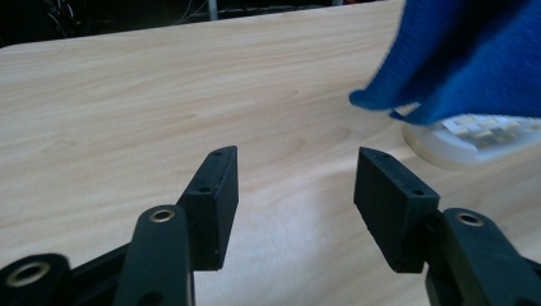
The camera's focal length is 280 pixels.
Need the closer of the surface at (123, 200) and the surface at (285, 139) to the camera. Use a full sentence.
Out of the surface at (123, 200) and the surface at (285, 139), closest to the camera is the surface at (123, 200).

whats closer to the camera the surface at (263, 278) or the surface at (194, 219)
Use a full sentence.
Of the surface at (263, 278) and the surface at (194, 219), nearest the camera position is the surface at (194, 219).

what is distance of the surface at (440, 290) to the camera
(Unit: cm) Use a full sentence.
The distance from the camera to the surface at (440, 290) comes out to 6.2 cm.

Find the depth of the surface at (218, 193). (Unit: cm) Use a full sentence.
The surface at (218, 193) has a depth from the camera of 7.6 cm.

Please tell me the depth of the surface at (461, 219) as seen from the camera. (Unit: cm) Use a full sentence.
The distance from the camera to the surface at (461, 219) comes out to 6.4 cm.

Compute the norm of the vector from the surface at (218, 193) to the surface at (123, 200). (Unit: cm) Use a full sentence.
The actual distance between the surface at (218, 193) and the surface at (123, 200) is close to 13.5 cm.

